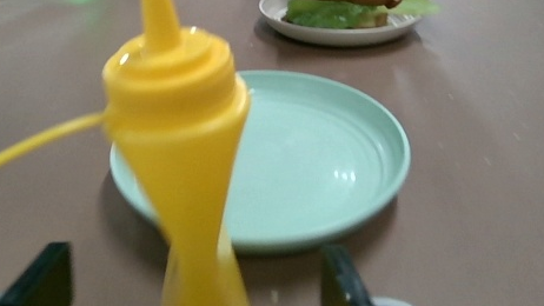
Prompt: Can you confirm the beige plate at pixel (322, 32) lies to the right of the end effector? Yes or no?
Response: yes

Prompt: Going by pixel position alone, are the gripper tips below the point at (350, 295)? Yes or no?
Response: No.

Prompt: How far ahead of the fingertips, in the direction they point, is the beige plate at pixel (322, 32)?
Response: I'd say 337 mm.

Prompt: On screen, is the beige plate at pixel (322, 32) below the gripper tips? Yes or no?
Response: No.

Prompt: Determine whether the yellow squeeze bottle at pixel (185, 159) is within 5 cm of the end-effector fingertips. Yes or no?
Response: no

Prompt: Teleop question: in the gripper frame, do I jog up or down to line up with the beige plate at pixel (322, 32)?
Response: Shift up.

